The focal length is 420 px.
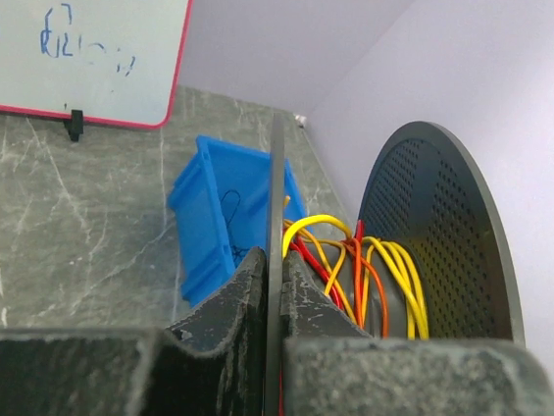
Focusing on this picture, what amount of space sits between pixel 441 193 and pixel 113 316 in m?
0.42

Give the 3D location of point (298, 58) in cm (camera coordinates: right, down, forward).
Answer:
(4.4, -29.9, 84.4)

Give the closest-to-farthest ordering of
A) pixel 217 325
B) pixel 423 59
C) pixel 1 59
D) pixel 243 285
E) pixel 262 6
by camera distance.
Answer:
pixel 217 325 → pixel 243 285 → pixel 1 59 → pixel 262 6 → pixel 423 59

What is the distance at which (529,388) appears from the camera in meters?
0.03

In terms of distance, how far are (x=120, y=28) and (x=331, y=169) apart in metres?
0.55

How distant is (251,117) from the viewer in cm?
86.8

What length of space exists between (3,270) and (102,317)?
0.11 m

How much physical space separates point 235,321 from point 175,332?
0.039 ft

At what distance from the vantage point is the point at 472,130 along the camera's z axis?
2.401 ft

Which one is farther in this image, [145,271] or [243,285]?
[145,271]

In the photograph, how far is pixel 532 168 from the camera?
2.164ft

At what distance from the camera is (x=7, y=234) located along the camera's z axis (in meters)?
0.46

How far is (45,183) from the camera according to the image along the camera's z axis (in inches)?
20.35

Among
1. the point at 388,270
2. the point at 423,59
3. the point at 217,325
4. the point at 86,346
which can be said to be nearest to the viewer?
the point at 86,346

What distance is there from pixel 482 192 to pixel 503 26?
0.71 meters

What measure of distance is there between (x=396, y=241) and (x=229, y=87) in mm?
721

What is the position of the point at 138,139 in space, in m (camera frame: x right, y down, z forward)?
(-0.207, -0.103, 0.647)

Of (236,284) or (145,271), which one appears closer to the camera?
(236,284)

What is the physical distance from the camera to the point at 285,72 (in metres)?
0.86

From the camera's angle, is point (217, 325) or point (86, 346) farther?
point (217, 325)

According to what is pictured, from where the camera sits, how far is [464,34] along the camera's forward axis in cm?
74.1

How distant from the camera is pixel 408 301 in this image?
162 mm

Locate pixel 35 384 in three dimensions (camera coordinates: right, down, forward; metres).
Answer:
(-0.018, 0.013, 0.033)
